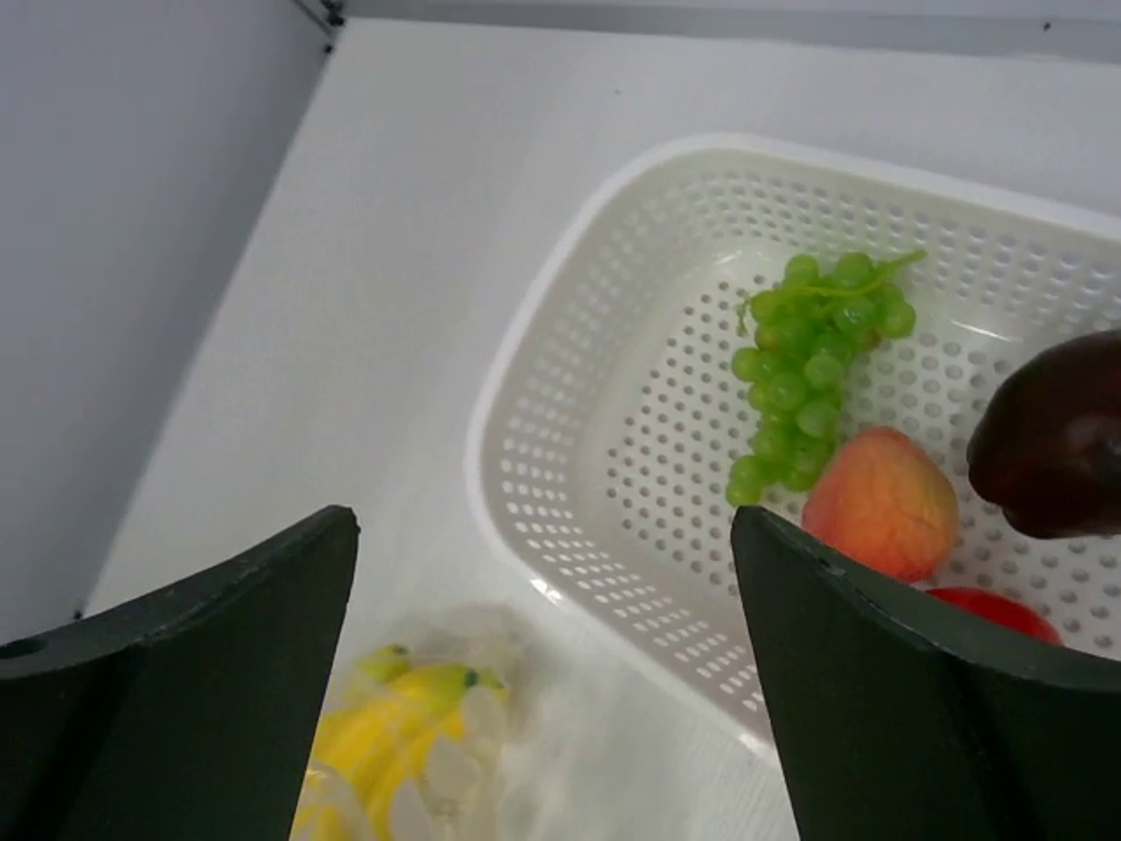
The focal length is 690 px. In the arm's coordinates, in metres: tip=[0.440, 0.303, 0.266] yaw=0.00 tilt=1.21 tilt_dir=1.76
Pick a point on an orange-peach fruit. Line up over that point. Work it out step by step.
Orange-peach fruit: at (881, 507)
Spot straight below the gripper: (758, 587)
Offset right in the image ≈ 0.065 m
Offset up in the image ≈ 0.027 m
Image right, in the arm's axes = (cos(yaw), sin(yaw)) = (cos(0.00), sin(0.00)) = (1.000, 0.000)
Image up, in the arm's axes = (-sin(yaw), cos(yaw)) = (0.000, 1.000)
Move = offset right × image right + offset up × image up = 0.065 × (1.000, 0.000) + 0.027 × (0.000, 1.000) = (0.065, 0.027) m
Goal = tip + move = (0.440, 0.303) + (0.065, 0.027) = (0.505, 0.330) m
Distance to move = √(0.065² + 0.027²) = 0.070 m
Lined up already (within 0.02 m)? 0.070 ≥ 0.02, so no
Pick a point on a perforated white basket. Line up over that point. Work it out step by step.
Perforated white basket: at (613, 424)
Spot straight below the gripper: (758, 587)
Offset right in the image ≈ -0.076 m
Offset up in the image ≈ 0.097 m
Image right, in the arm's axes = (cos(yaw), sin(yaw)) = (cos(0.00), sin(0.00)) = (1.000, 0.000)
Image up, in the arm's axes = (-sin(yaw), cos(yaw)) = (0.000, 1.000)
Move = offset right × image right + offset up × image up = -0.076 × (1.000, 0.000) + 0.097 × (0.000, 1.000) = (-0.076, 0.097) m
Goal = tip + move = (0.440, 0.303) + (-0.076, 0.097) = (0.364, 0.400) m
Distance to move = √((-0.076)² + 0.097²) = 0.123 m
Lined up already (within 0.02 m)? 0.123 ≥ 0.02, so no
